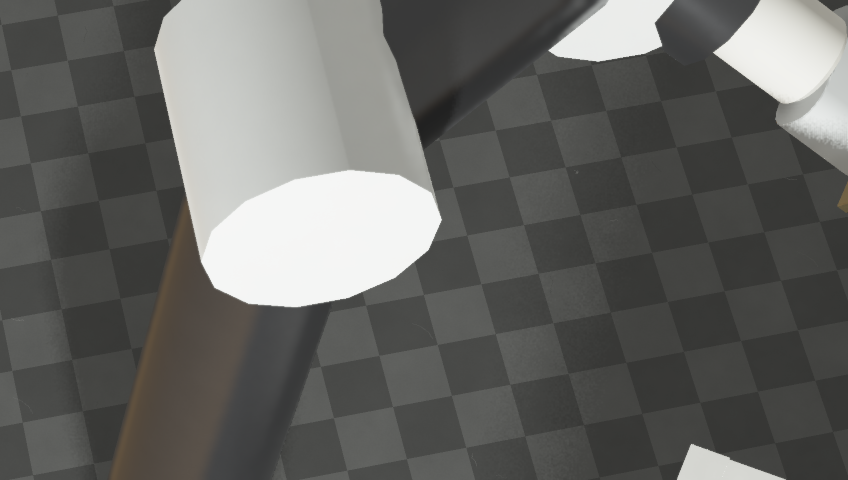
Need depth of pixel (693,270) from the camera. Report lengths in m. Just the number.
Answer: 1.84
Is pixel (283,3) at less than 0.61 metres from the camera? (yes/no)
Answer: no
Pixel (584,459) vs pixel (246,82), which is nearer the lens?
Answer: pixel (246,82)
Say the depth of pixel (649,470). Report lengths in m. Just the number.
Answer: 1.77
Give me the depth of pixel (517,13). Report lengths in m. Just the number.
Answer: 1.29
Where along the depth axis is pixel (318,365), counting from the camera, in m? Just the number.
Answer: 1.79
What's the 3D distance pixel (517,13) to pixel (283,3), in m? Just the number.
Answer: 0.11
